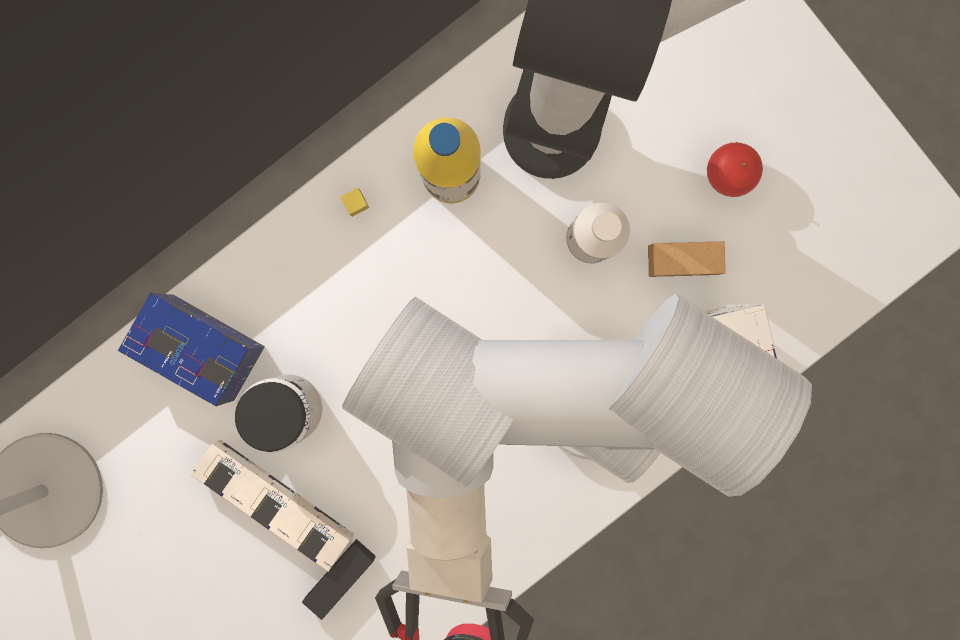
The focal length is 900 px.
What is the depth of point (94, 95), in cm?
120.7
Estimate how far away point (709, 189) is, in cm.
107.9
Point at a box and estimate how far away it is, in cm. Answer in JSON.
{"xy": [191, 348], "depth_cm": 100.2}
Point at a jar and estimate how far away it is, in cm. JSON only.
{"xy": [278, 413], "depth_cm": 97.5}
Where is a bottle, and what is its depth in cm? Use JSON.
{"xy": [448, 159], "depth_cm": 89.4}
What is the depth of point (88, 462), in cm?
106.5
